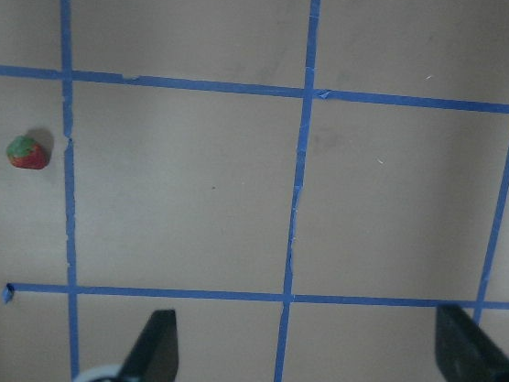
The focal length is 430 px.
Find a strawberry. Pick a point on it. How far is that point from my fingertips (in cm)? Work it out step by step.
Where the fingertips would meet: at (303, 316), depth ≈ 16.0 cm
Strawberry: at (25, 152), depth ≈ 40.7 cm
Forward = object depth - fingertip depth = 40.7 - 16.0 = 24.7 cm
Right of the fingertips ≈ -24.9 cm
Down from the fingertips ≈ -6.8 cm
Total distance = sqrt(forward^2 + right^2 + down^2) = sqrt(24.7^2 + (-24.9)^2 + (-6.8)^2) = 35.7 cm
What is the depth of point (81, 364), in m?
0.496
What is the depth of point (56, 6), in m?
0.406
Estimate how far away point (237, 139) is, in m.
0.447
